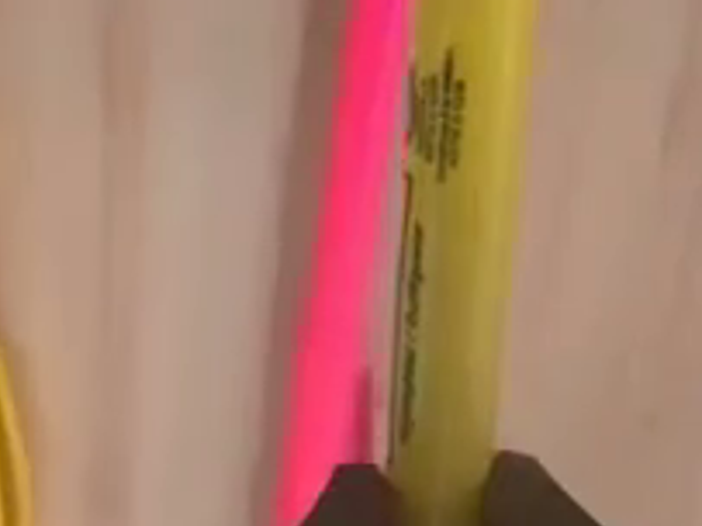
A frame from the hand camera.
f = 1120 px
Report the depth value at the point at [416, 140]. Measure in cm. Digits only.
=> 9.1
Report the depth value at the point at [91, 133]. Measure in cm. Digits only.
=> 17.9
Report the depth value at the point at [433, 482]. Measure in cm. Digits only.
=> 9.6
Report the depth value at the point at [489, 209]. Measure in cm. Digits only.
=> 9.2
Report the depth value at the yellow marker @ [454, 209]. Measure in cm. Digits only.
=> 9.1
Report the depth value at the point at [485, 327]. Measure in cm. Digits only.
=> 9.5
